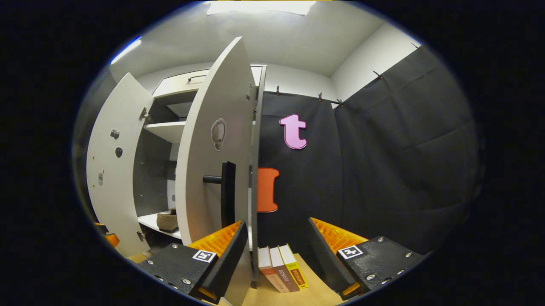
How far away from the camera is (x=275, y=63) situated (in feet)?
5.234

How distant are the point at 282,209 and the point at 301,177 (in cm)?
23.7

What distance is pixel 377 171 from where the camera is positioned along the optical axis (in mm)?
566

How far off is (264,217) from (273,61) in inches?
85.56

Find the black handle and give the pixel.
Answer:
(225, 193)

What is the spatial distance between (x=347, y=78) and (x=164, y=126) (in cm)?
195.9

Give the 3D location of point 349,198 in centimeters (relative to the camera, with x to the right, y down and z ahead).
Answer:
(47.0, 29.4, 70.8)

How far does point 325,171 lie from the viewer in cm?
76.7

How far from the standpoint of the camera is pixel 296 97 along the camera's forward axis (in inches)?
36.88

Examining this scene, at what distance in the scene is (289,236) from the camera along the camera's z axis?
66.8 cm

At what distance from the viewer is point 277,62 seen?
5.174ft

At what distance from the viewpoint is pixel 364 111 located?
2.235ft

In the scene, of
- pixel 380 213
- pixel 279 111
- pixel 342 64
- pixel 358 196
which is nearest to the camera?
pixel 380 213

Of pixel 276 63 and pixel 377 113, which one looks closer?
pixel 377 113

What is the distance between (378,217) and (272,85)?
1.767 meters

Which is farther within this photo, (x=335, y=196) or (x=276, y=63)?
(x=276, y=63)

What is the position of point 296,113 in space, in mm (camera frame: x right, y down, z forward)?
(159, -334, 875)

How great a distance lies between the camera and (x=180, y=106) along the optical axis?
0.525 metres
